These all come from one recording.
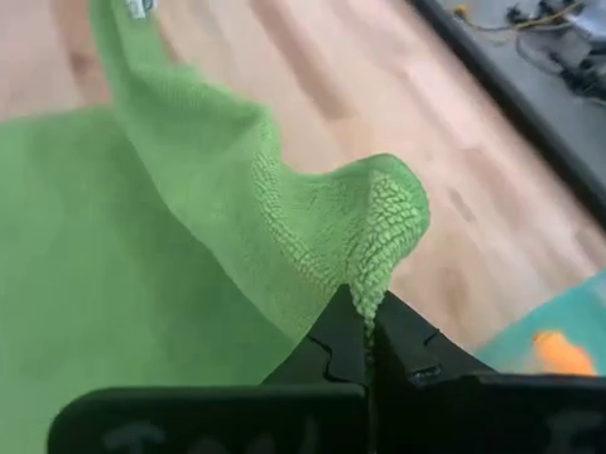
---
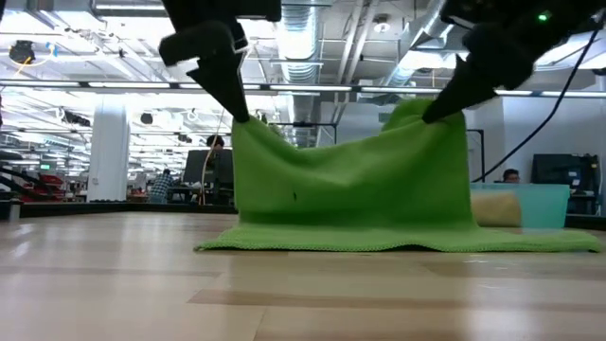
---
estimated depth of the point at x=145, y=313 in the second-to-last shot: 8.6in
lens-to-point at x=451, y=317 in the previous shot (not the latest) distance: 10.9in
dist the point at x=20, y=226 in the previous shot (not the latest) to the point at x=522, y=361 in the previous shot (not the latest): 12.5in
